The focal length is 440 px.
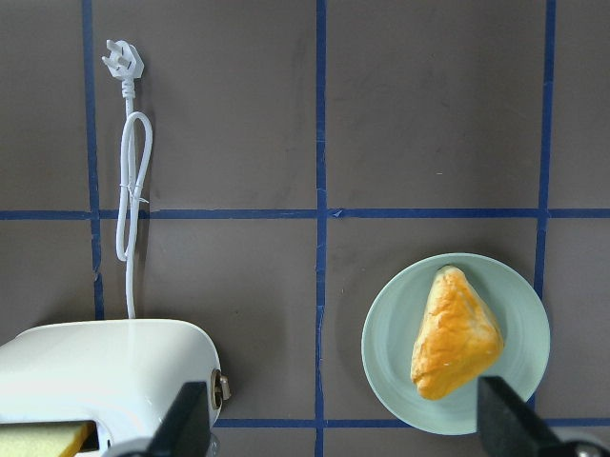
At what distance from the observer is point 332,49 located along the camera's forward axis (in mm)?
459

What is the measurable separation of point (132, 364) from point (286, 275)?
18.7 centimetres

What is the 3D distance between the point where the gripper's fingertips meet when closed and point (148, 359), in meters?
0.250

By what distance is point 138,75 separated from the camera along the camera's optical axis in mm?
459

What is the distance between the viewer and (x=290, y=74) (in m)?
0.462

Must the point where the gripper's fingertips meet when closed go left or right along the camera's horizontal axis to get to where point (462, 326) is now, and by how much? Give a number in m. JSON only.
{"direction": "right", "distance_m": 0.142}

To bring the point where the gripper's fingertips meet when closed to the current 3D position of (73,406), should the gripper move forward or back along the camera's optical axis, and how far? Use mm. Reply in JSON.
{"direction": "forward", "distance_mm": 171}

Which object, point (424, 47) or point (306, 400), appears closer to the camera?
point (424, 47)

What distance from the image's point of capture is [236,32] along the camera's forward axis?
1.501 ft

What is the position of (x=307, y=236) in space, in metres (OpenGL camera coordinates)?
(-0.004, -0.012, -0.480)

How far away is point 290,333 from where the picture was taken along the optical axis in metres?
0.491

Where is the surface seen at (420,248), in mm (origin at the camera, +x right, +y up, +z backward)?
(120, -25, -481)

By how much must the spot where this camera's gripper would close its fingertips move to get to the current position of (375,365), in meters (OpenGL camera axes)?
(0.059, -0.092, -0.320)

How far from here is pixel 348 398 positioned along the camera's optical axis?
499mm

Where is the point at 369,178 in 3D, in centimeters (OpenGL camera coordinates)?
(6.3, 5.1, -47.3)

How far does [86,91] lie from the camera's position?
465 mm

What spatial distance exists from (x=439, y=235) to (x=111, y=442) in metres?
0.362

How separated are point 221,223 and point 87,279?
16.3 centimetres

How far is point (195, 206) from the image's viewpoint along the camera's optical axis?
477 millimetres

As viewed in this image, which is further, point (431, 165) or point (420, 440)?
point (420, 440)

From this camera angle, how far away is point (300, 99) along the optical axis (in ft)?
1.525

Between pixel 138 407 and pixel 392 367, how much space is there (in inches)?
10.70

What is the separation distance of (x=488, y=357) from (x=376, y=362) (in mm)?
115

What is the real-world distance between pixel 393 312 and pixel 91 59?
41.9 cm

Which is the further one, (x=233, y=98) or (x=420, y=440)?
(x=420, y=440)
